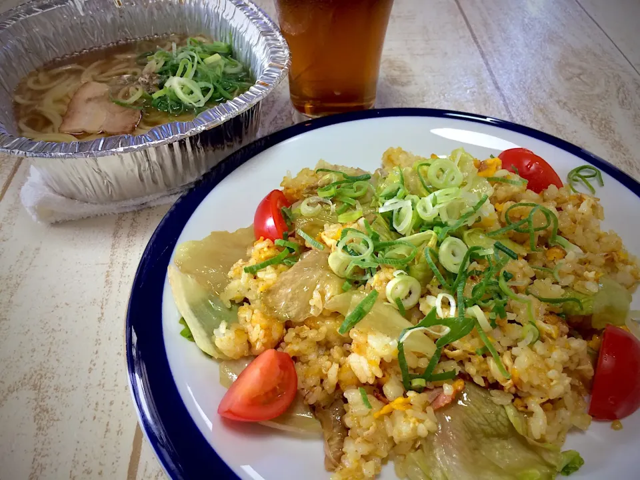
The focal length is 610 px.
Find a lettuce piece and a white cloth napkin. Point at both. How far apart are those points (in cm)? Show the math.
Lettuce piece: pixel (382, 321), depth ≈ 24.6 cm
White cloth napkin: pixel (77, 209), depth ≈ 34.0 cm
Offset in the image plane ≈ 16.8 cm
Depth offset = 34.0 − 24.6 = 9.4 cm
Total distance = √(offset in the image plane² + depth offset²) = √(16.8² + 9.4²) = 19.3 cm
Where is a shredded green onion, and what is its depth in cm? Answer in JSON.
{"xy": [441, 342], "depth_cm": 23.8}
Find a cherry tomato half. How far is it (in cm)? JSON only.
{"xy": [261, 389], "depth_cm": 23.1}
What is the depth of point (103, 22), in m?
0.431
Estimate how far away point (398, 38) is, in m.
0.513
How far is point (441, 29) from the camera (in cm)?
52.5
